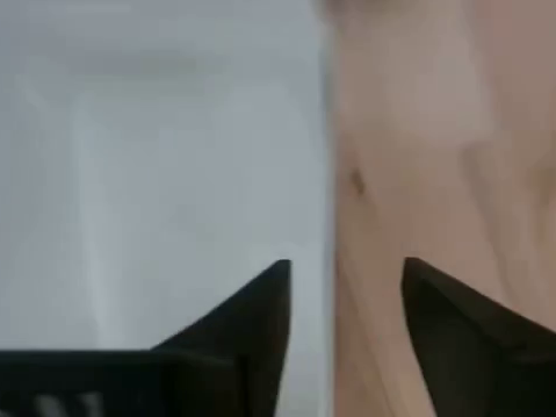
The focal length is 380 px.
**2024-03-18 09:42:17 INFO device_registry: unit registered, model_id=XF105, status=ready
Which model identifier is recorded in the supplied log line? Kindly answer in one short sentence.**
The recorded model identifier is XF105.

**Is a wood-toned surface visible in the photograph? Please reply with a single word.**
Yes

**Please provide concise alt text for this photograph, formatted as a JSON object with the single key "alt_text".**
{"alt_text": "Blurry close-up of a pale, smooth object beside a light brown wooden surface, with two dark gripper fingers at the bottom."}

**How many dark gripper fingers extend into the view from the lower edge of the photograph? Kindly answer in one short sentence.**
Two dark gripper fingers extend into the view.

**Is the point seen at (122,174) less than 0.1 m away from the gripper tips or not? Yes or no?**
no

